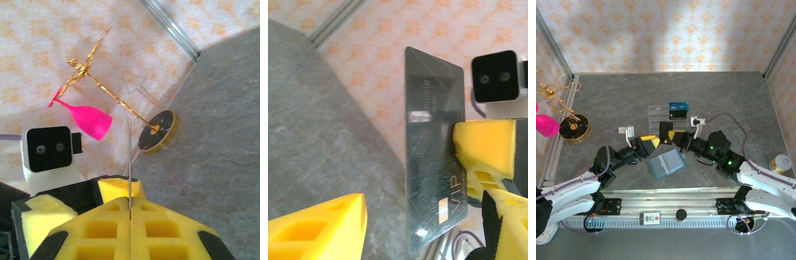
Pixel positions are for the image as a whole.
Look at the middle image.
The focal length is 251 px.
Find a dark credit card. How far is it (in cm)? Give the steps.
Location: (430, 148)
Edges: (433, 56), (437, 236)
Size in the image = √((437 - 433)² + (236 - 56)²) = 180 px
Real size ≈ 8.6 cm
Depth = focal length · real size / size in the image = 251 · 8.6 / 180 = 12.0 cm
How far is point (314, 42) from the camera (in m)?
0.844
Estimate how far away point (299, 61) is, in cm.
64.9
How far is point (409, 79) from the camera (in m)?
0.106
